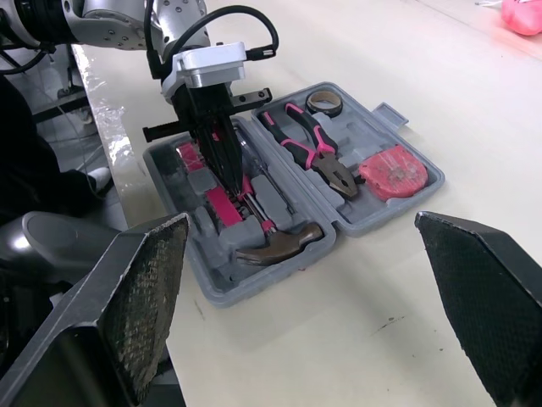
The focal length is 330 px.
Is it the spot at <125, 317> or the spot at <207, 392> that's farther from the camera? The spot at <207, 392>
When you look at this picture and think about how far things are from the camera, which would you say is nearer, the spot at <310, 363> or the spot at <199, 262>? The spot at <310, 363>
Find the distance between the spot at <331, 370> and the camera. ~23 cm
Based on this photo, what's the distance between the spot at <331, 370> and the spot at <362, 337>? ~3 cm
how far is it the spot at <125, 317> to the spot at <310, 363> ~20 cm
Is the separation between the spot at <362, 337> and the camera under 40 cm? Yep
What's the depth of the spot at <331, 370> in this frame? ~23 cm
